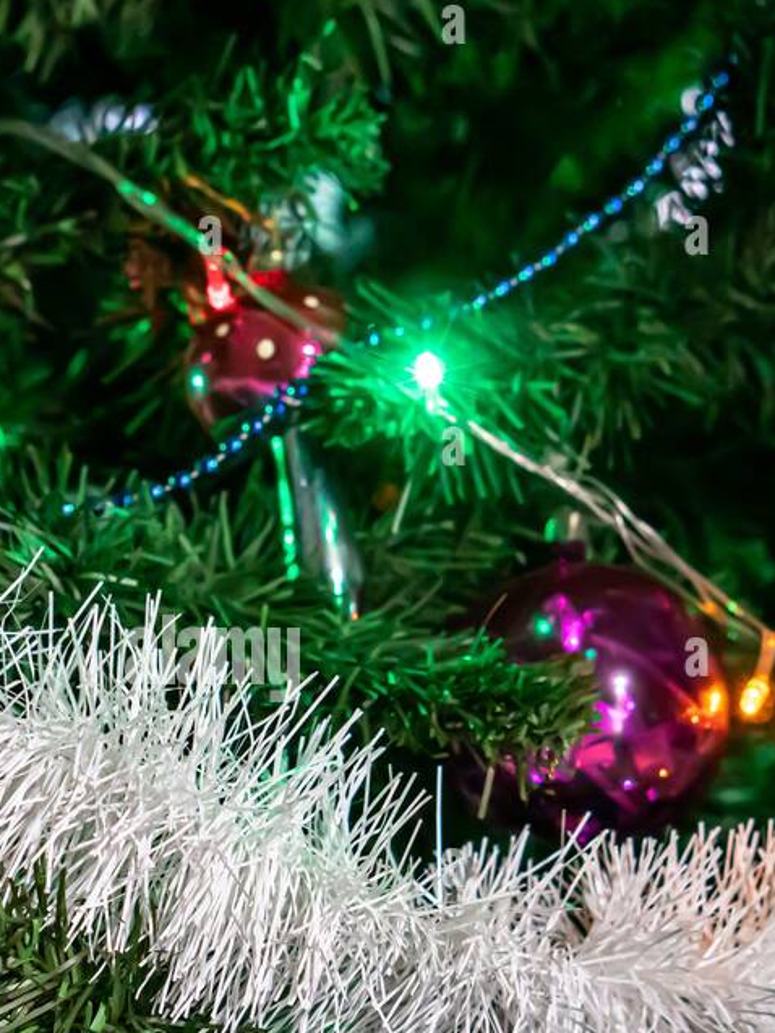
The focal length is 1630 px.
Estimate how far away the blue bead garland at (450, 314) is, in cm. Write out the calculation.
Edge pixels: (70, 513), (734, 74)
Real size ≈ 30.5 cm
Size in pixels = √((734 - 70)² + (513 - 74)²) = 796 px
Depth = focal length · real size / size in pixels = 1630 · 30.5 / 796 = 62.5 cm
